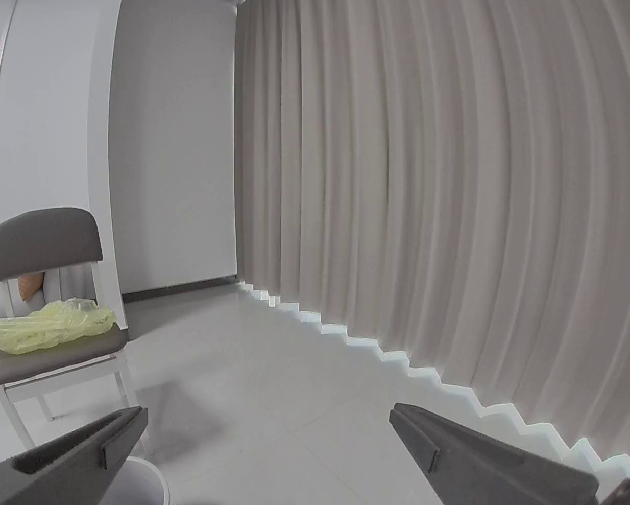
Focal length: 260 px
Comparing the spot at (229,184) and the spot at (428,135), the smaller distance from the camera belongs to the spot at (428,135).
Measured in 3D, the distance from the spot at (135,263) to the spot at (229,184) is 1.1 meters.
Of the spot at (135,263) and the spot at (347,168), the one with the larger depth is the spot at (135,263).
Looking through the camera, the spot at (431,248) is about 1.1 meters away.
